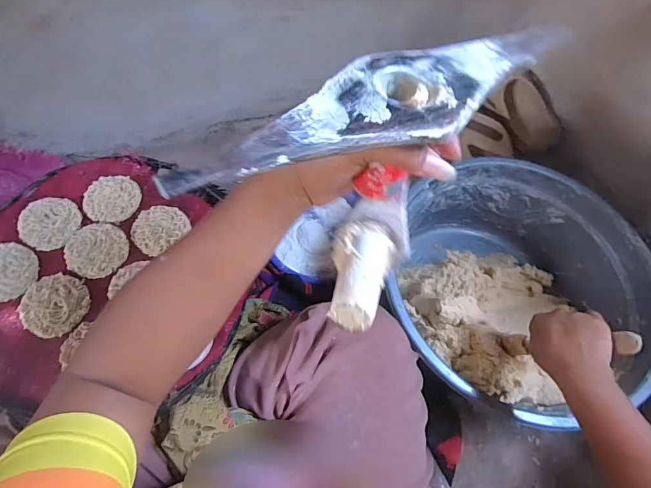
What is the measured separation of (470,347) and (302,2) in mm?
622

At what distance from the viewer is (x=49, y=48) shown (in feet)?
1.892

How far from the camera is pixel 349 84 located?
219mm

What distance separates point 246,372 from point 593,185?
810mm

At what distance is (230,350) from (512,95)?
84.4cm

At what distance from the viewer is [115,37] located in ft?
2.018

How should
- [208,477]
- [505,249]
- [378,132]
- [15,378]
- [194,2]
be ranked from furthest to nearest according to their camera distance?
[505,249], [194,2], [15,378], [208,477], [378,132]

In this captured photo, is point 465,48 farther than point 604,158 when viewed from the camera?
No

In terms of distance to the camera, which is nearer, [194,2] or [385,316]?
[385,316]

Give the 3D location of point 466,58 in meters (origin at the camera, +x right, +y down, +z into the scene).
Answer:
(0.083, -0.111, 0.250)

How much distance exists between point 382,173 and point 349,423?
327mm

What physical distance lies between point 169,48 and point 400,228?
56.1 centimetres

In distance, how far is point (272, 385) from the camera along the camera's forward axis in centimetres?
49.3

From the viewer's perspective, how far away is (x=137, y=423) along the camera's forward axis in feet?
0.892

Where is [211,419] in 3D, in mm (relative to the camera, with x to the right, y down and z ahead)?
(-139, 212, 465)

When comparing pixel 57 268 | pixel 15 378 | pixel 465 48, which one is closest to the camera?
pixel 465 48

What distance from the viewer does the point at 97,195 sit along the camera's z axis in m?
0.521

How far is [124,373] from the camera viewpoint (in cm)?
26.1

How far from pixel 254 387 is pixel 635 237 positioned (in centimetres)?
62.9

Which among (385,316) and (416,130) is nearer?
(416,130)

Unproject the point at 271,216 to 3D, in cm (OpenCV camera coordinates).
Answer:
(-3.8, -1.9, 27.2)

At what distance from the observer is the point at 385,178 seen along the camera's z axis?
25.7cm

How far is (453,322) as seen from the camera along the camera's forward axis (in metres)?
0.600
